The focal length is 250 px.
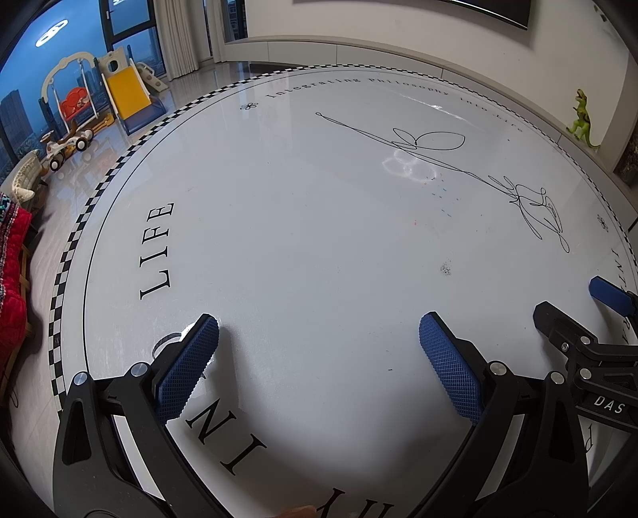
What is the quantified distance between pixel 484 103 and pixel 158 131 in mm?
538

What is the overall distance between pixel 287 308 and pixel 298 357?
0.083 feet

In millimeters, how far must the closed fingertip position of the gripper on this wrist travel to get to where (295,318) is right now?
20

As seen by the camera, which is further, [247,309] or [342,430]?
[247,309]

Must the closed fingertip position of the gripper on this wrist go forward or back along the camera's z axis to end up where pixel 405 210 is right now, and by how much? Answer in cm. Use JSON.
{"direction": "forward", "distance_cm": 2.5}

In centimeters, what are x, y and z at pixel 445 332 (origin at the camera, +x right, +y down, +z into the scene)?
(5.0, 3.1, 8.7)

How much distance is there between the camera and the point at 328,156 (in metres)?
0.19

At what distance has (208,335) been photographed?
0.315 feet

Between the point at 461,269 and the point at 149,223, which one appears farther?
the point at 149,223

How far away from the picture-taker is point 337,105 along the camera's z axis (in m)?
0.26

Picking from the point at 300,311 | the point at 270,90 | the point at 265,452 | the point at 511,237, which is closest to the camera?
the point at 265,452

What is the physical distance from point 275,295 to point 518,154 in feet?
1.05

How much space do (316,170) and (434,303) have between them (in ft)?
0.42

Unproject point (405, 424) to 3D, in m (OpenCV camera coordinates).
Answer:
(0.037, 0.074, 0.084)

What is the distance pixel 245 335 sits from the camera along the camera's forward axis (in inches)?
4.32

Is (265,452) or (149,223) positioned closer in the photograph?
(265,452)

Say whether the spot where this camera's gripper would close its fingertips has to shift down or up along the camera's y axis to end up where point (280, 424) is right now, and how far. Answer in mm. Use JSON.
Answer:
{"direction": "down", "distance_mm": 37}

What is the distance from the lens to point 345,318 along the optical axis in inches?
4.52

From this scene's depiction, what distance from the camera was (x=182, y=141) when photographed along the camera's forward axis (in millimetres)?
226

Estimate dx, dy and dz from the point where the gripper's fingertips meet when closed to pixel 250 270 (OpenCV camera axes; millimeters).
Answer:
(-38, -26, 1)

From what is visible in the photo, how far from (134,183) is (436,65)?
127.3 cm

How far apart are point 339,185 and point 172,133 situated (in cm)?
23.9

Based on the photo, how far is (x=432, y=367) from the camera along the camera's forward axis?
0.10 meters

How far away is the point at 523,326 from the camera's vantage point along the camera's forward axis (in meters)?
0.10

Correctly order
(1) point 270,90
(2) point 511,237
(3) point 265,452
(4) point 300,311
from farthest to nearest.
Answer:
(1) point 270,90
(2) point 511,237
(4) point 300,311
(3) point 265,452

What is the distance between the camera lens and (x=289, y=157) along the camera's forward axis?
0.19 metres

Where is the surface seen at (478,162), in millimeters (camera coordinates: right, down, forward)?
(156, -92, 196)
